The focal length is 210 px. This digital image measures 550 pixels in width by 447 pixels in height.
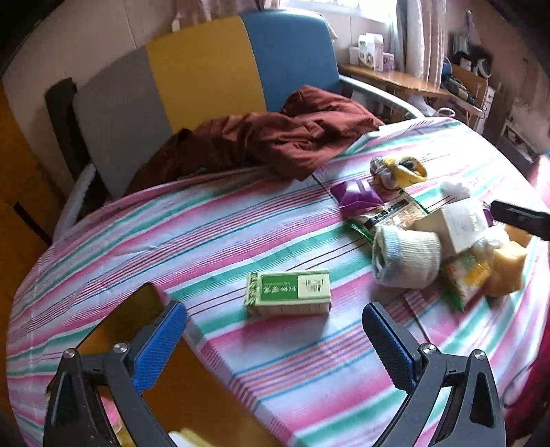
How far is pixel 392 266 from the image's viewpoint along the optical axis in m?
0.159

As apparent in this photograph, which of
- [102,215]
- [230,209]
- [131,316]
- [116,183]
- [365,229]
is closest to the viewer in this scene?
[131,316]

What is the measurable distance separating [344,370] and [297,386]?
4.3 cm

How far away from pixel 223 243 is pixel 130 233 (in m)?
0.173

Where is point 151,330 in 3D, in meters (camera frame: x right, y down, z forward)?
(-0.055, 0.041, 0.077)

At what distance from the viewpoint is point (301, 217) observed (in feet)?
0.832

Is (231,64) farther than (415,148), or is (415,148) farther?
(231,64)

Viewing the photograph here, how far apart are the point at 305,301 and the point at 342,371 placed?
7.5 centimetres

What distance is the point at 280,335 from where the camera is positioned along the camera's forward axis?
178mm

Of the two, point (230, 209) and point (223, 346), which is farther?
point (230, 209)

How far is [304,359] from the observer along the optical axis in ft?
0.535

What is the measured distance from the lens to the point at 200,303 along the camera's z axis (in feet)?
0.670

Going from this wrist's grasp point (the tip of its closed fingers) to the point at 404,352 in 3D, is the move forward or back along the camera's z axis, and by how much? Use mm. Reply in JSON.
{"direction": "back", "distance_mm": 67}

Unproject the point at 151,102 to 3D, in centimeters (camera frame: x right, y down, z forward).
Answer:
(-45.1, -50.9, 55.7)

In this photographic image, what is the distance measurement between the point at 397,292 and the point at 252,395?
170 millimetres

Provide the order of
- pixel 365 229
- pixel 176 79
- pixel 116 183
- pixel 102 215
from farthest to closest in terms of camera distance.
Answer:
pixel 116 183, pixel 176 79, pixel 102 215, pixel 365 229

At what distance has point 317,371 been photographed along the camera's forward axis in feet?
0.508

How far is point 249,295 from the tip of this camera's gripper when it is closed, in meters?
0.049

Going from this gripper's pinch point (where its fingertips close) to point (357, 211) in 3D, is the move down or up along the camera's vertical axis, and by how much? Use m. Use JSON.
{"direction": "up", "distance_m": 0.069}

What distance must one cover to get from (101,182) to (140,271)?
2.486 ft

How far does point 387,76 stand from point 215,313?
3.990ft

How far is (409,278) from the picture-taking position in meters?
0.159

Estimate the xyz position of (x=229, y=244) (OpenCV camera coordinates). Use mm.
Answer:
(-52, 4, 243)

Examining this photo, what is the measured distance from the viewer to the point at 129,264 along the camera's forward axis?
0.805 ft

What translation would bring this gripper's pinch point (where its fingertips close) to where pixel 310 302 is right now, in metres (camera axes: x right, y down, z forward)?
(0.029, 0.014, 0.032)

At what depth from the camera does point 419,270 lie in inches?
6.16

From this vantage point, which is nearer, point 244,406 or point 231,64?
point 244,406
